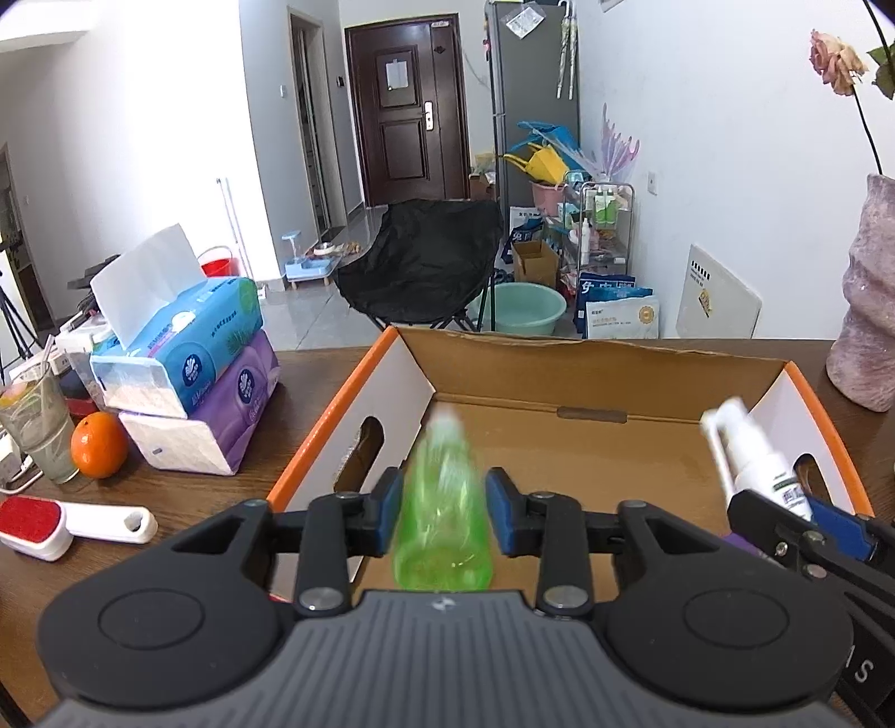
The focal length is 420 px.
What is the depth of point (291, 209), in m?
2.687
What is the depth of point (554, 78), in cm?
215.9
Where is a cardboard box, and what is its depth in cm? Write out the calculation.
Pixel: (536, 264)
Edges: (513, 260), (558, 266)
Size in the image = √((558 - 513)² + (266 - 260)²) = 45 px
True size ≈ 23.0 cm
Depth = focal length × true size / size in the image = 420 × 23.0 / 45 = 214.7 cm
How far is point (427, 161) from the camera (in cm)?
409.2
